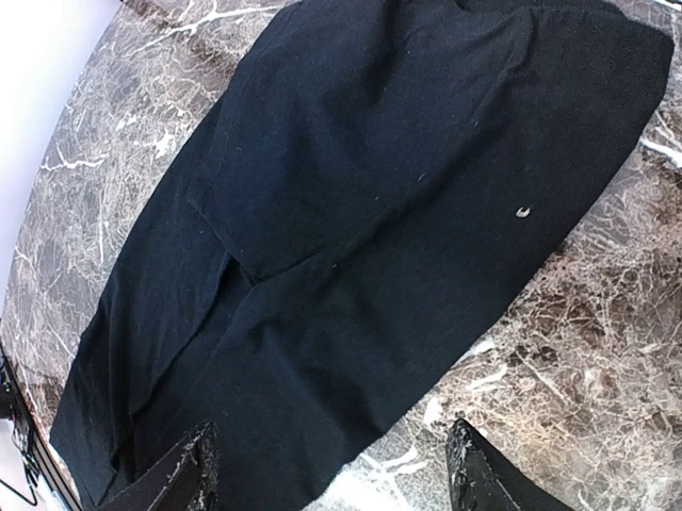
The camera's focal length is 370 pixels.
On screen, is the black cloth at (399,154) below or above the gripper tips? above
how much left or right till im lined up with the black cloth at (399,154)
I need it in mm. 39 millimeters to the right
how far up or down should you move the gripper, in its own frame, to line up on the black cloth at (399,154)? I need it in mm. 52 millimeters up
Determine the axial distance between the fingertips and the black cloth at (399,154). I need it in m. about 0.151 meters
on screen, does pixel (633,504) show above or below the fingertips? below
